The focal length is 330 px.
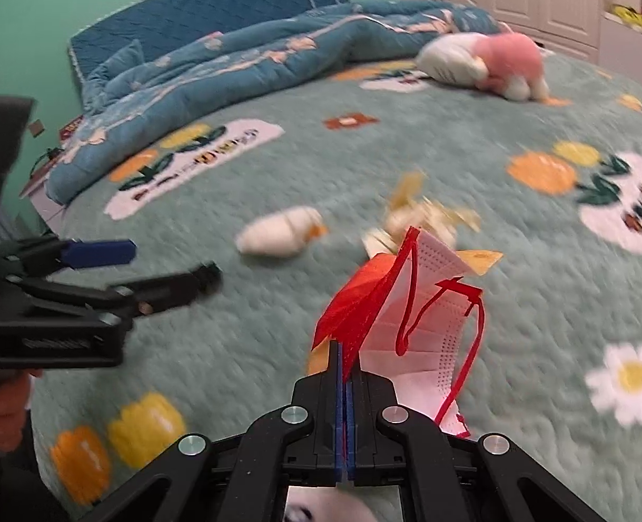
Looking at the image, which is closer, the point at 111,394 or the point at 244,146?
the point at 111,394

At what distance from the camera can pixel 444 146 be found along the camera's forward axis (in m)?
0.376

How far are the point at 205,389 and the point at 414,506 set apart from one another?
0.659 feet

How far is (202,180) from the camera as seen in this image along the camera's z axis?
1.464 ft

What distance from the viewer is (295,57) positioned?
2.297ft

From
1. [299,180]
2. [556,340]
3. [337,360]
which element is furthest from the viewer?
[299,180]

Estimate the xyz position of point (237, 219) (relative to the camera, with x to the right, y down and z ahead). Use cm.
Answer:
(-9.4, -4.7, 35.8)

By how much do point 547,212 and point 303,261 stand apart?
9.49 inches

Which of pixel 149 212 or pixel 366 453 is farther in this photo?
pixel 149 212

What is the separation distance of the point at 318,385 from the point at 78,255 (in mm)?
187

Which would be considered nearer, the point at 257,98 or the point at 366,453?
the point at 366,453

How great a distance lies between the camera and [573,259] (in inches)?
8.31

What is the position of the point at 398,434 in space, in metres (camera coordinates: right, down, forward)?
(0.019, 0.042, 0.070)

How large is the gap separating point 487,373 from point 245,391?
16.2 cm

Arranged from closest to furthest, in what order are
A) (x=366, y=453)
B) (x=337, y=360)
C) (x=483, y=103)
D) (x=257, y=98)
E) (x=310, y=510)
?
(x=366, y=453)
(x=337, y=360)
(x=310, y=510)
(x=483, y=103)
(x=257, y=98)

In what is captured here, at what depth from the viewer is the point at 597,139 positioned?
0.328 metres

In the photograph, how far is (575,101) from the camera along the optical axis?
438mm

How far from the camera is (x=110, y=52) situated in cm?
122.0

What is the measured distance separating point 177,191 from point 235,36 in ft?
2.710

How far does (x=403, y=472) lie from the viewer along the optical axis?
0.062 m

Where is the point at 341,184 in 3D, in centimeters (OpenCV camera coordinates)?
(2.2, -8.7, 36.2)

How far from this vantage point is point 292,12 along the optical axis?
1.625 metres

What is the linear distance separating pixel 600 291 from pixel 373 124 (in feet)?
1.301
